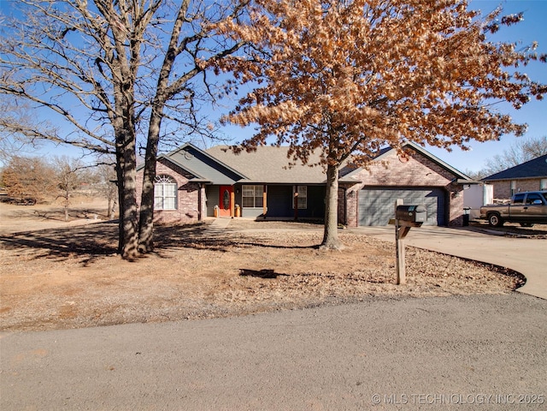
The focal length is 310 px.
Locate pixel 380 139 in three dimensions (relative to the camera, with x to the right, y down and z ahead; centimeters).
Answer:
(296, -181, 856)

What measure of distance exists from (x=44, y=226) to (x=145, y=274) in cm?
1834

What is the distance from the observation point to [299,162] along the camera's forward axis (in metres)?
22.9

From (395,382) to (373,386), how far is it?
23 centimetres

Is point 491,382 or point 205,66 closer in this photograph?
point 491,382

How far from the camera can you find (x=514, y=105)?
791 centimetres

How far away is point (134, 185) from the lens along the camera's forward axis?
9.01 meters

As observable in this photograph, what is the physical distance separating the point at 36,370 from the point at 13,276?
200 inches

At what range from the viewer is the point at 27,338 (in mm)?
3729

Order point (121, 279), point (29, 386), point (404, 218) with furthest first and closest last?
point (121, 279), point (404, 218), point (29, 386)

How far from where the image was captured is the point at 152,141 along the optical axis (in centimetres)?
938

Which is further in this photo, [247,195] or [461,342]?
[247,195]

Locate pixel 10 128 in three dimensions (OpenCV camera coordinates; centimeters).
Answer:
(-588, -173, 694)

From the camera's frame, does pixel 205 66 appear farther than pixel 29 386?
Yes

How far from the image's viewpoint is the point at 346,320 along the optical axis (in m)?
4.18

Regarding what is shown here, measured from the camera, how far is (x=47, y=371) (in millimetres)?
3004

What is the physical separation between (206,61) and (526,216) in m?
17.2

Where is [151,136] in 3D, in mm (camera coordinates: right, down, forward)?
(-3681, -2080, 9367)

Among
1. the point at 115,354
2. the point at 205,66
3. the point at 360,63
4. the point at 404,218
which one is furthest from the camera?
the point at 205,66

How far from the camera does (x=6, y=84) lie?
6457 millimetres

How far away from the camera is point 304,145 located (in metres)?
10.3

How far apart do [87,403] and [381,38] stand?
7.95 metres

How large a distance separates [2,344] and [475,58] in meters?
9.16
